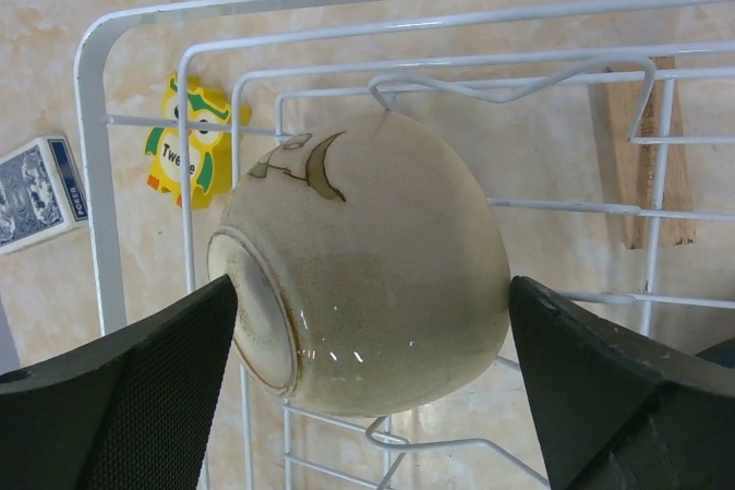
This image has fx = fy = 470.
1. Gripper pointing at the dish rack at pixel x=395, y=83 with under 2.6 cm of offset from its axis?
Yes.
2. How much more forward travel do the fingers need to be level with the dish rack at pixel x=395, y=83? In centimeters, please. Use a full sentence.
The along-axis distance from the fingertips to the dish rack at pixel x=395, y=83 works out to 12.4 cm.
3. How far are the gripper fingertips from the beige bowl at pixel x=357, y=250? In centimeters, please. Use a full sentence.
The beige bowl at pixel x=357, y=250 is located 2.8 cm from the end effector's fingertips.
